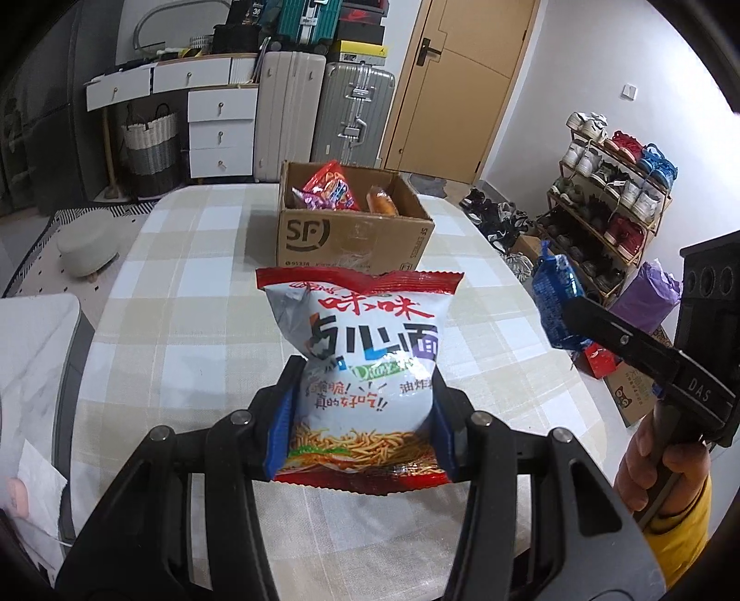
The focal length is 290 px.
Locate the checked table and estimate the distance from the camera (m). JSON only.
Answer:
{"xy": [185, 296], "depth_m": 0.351}

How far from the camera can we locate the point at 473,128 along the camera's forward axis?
2.19 metres

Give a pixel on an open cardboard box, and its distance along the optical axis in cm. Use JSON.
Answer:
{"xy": [352, 236], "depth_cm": 38.4}

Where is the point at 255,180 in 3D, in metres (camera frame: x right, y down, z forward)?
(-0.632, -0.660, 1.515)

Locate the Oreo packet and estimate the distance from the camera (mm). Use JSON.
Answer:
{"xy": [555, 301], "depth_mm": 130}

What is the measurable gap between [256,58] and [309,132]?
1.777 ft

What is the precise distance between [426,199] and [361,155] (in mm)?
976

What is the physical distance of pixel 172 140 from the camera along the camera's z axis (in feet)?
4.08

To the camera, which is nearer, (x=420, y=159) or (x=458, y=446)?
(x=458, y=446)

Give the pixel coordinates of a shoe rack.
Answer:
(611,199)

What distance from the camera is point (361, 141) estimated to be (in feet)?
4.76

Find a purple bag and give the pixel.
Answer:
(648, 296)

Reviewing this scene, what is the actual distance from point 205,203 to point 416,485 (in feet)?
2.03

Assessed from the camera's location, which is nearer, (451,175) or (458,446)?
(458,446)

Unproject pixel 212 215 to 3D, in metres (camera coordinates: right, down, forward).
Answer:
(-0.297, -0.151, 0.496)

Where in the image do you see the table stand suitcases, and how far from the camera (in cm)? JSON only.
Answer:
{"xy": [352, 116], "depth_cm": 133.3}

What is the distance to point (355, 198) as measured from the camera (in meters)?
0.51

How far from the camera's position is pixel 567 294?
0.12m

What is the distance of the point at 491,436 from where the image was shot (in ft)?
0.22

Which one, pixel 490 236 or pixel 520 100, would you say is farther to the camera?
pixel 520 100

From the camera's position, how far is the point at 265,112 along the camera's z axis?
48.29 inches

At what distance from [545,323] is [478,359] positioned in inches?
9.96

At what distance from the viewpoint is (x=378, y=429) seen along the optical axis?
0.285ft
